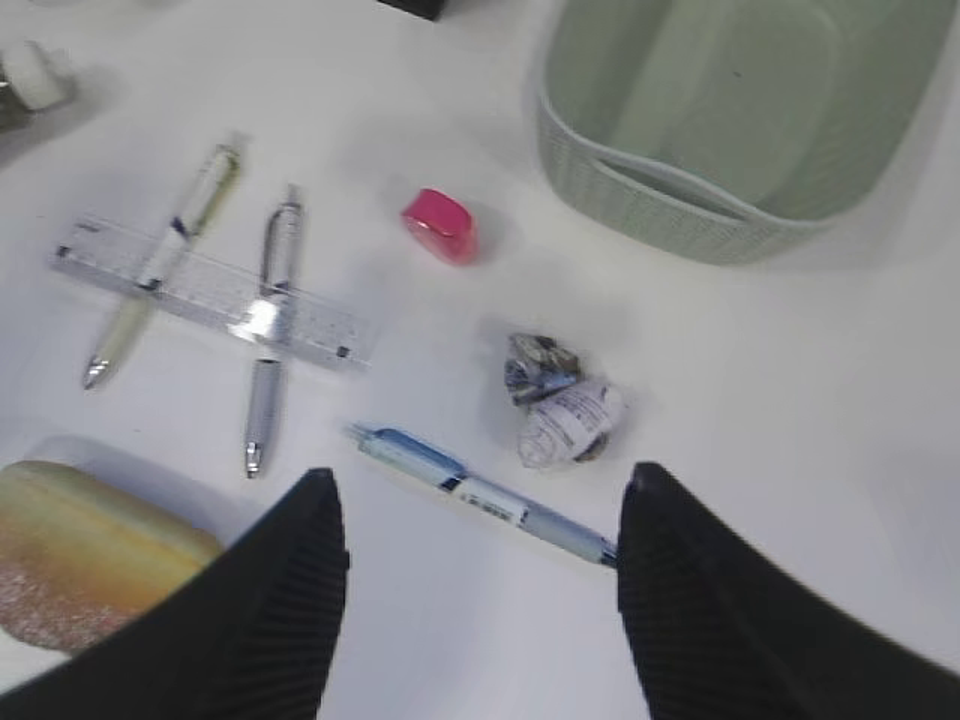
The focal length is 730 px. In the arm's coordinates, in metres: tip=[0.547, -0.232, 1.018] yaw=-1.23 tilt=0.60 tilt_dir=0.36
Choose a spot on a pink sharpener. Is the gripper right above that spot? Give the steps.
Pink sharpener: pixel (438, 225)
Spot straight below the gripper: (472, 467)
Error right in the picture: about -0.015 m
Error up in the picture: about 0.113 m
Picture right, in the arm's axes = (cos(yaw), sin(yaw)) = (cos(-1.23), sin(-1.23)) = (0.334, -0.942)
Picture up, in the arm's axes = (-sin(yaw), cos(yaw)) = (0.942, 0.334)
Move = error right * picture right + error up * picture up = -0.015 * (0.334, -0.942) + 0.113 * (0.942, 0.334) = (0.101, 0.052) m
New position = tip + move = (0.547, -0.232) + (0.101, 0.052) = (0.648, -0.180) m
Distance to move = sqrt(0.101^2 + 0.052^2) = 0.114 m
Lined up (within 0.02 m)? 0.114 >= 0.02, so no
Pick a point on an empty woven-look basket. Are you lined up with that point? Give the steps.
Empty woven-look basket: pixel (675, 195)
Spot straight below the gripper: (472, 467)
Error right in the picture: about 0.085 m
Error up in the picture: about 0.111 m
Picture right, in the arm's axes = (cos(yaw), sin(yaw)) = (cos(-1.23), sin(-1.23)) = (0.334, -0.942)
Picture up, in the arm's axes = (-sin(yaw), cos(yaw)) = (0.942, 0.334)
Move = error right * picture right + error up * picture up = 0.085 * (0.334, -0.942) + 0.111 * (0.942, 0.334) = (0.133, -0.043) m
New position = tip + move = (0.547, -0.232) + (0.133, -0.043) = (0.680, -0.275) m
Distance to move = sqrt(0.133^2 + (-0.043)^2) = 0.140 m
Lined up (within 0.02 m)? 0.140 >= 0.02, so no
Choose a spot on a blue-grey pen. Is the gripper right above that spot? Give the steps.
Blue-grey pen: pixel (480, 495)
Spot straight below the gripper: (472, 467)
Error right in the picture: about 0.004 m
Error up in the picture: about -0.012 m
Picture right, in the arm's axes = (cos(yaw), sin(yaw)) = (cos(-1.23), sin(-1.23)) = (0.334, -0.942)
Picture up, in the arm's axes = (-sin(yaw), cos(yaw)) = (0.942, 0.334)
Move = error right * picture right + error up * picture up = 0.004 * (0.334, -0.942) + (-0.012) * (0.942, 0.334) = (-0.010, -0.008) m
New position = tip + move = (0.547, -0.232) + (-0.010, -0.008) = (0.537, -0.240) m
Distance to move = sqrt((-0.010)^2 + (-0.008)^2) = 0.013 m
Lined up (within 0.02 m)? 0.013 < 0.02, so yes
